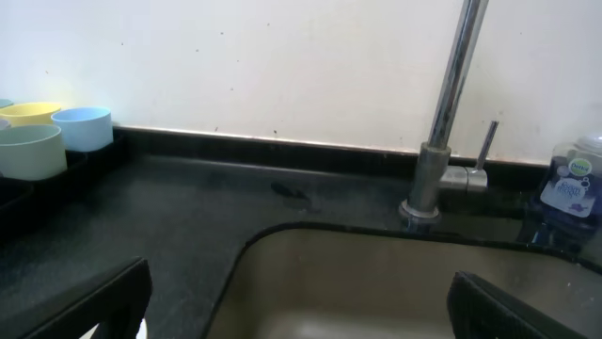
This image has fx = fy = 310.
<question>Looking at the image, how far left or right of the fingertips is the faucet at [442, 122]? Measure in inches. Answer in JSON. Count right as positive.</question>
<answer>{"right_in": 6.5}</answer>
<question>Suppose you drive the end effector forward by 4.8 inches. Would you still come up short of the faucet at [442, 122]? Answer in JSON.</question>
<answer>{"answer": true}</answer>
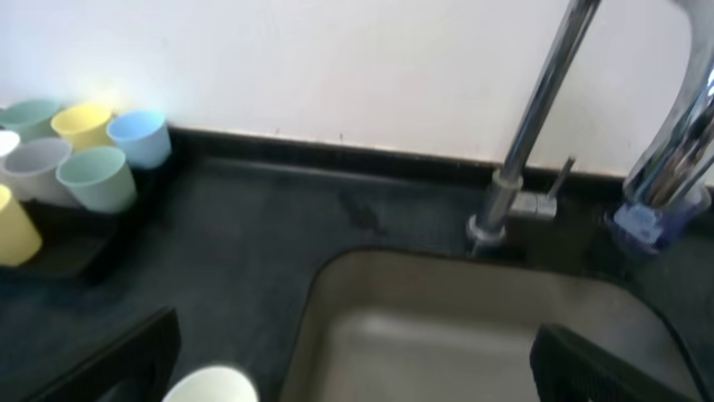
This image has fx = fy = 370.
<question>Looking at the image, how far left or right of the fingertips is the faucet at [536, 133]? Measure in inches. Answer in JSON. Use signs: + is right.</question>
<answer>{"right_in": 7.4}</answer>
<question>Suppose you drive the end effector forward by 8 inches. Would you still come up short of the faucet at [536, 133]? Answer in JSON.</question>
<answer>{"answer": true}</answer>
